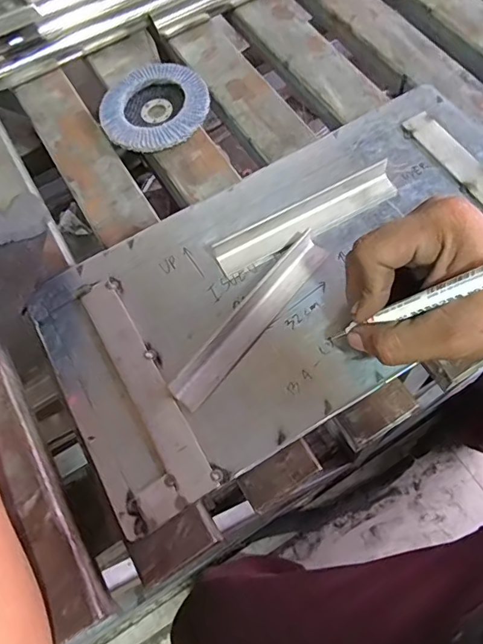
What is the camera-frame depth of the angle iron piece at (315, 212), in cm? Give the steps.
Edges: (217, 264), (389, 178)
Physical size parallel to the image plane ~ 14.6 cm
Apparent size = sqrt((389 - 217)**2 + (264 - 178)**2) = 192 px
Focal length ~ 480 px
Distance = focal length * physical size / apparent size = 480 * 14.6 / 192 = 36.5 cm
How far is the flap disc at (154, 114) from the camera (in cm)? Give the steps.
Edges: (98, 110), (210, 110)
Physical size parallel to the image plane ~ 10.1 cm
Apparent size = 210 - 98 = 112 px
Distance = focal length * physical size / apparent size = 480 * 10.1 / 112 = 43.3 cm
